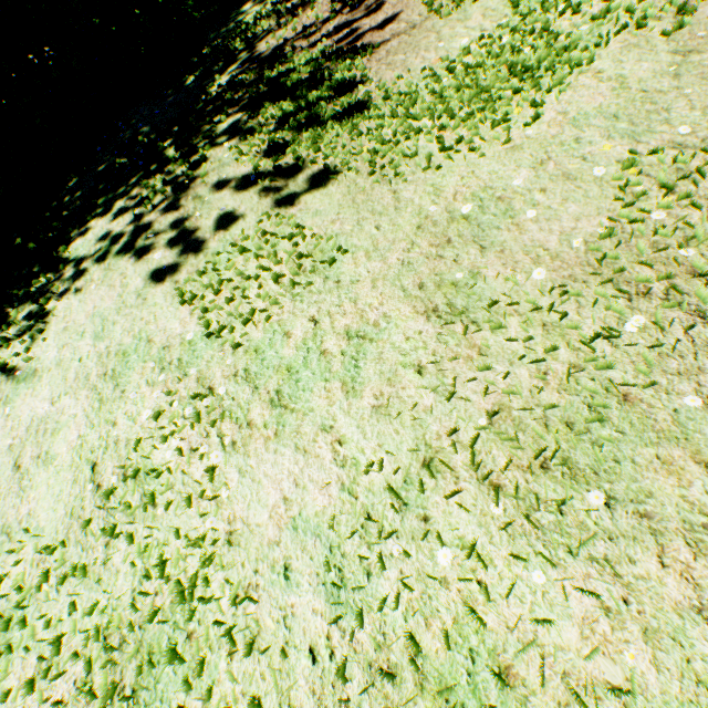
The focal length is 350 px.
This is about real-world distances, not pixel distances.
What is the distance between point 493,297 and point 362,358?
3.55 feet

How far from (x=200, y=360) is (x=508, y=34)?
4.97 metres

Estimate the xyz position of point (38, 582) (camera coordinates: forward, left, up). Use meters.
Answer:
(2.76, 2.46, -1.78)

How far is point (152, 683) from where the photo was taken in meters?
2.27

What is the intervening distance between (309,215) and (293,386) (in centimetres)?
217

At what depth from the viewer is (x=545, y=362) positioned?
2.23 metres

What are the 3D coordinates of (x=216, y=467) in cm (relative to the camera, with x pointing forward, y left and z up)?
(279, 109, -89)

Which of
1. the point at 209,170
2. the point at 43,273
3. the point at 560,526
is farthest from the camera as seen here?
the point at 43,273

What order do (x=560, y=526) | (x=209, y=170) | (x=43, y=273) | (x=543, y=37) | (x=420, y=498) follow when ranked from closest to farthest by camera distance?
(x=560, y=526), (x=420, y=498), (x=543, y=37), (x=209, y=170), (x=43, y=273)

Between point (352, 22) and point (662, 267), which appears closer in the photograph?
point (662, 267)

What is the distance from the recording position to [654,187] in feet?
8.28

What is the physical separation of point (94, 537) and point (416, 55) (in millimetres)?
6351

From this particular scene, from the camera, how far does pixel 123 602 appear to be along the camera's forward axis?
2561 millimetres

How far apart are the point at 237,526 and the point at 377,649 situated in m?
1.21

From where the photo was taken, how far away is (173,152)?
6172 mm

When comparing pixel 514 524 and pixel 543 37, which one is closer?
pixel 514 524

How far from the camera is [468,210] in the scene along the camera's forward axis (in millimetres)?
3051

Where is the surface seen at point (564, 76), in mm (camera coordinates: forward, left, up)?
(3324, -1979, 2602)

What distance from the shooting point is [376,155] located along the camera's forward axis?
3963mm

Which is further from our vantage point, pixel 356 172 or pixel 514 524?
pixel 356 172

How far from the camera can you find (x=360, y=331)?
2.88 m

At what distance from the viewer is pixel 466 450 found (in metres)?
2.17

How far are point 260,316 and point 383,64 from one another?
13.5 feet
